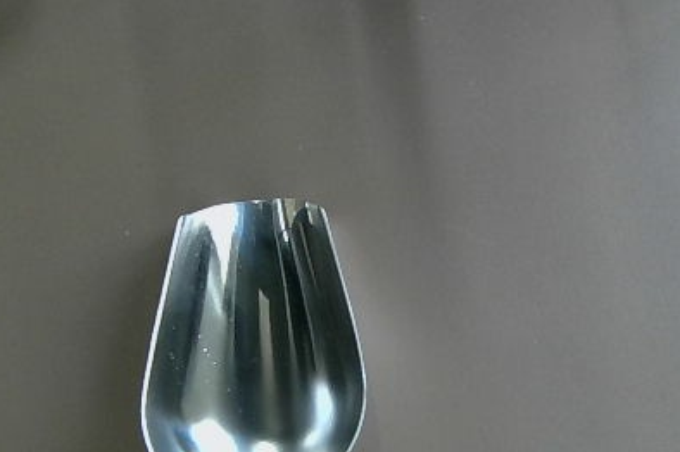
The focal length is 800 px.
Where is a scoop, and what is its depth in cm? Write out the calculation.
Pixel: (254, 373)
Edges: (147, 450), (349, 450)
Apparent size = 349 - 147 = 202 px
Actual size ≈ 8.5 cm
Depth = focal length × actual size / apparent size = 800 × 8.5 / 202 = 33.7 cm
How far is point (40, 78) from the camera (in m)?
0.41
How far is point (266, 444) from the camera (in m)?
0.34
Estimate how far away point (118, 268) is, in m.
0.39
